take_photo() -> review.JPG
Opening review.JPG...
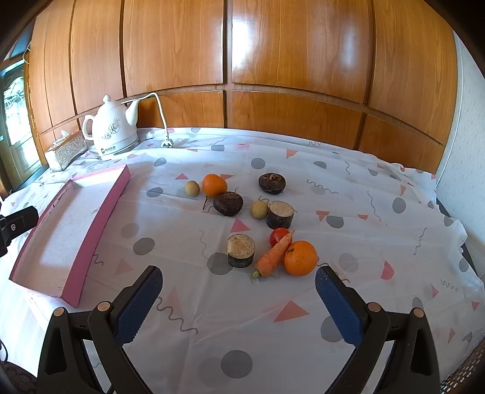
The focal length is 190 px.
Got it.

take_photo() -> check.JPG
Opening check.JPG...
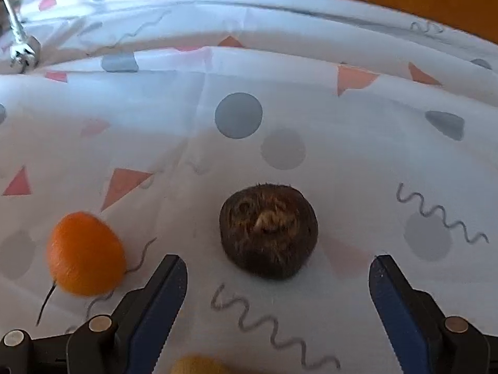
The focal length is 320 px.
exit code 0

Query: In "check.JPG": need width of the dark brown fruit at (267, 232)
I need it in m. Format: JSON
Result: {"answer_m": 0.045}
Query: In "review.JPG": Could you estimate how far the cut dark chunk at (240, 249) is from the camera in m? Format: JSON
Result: {"answer_m": 0.197}
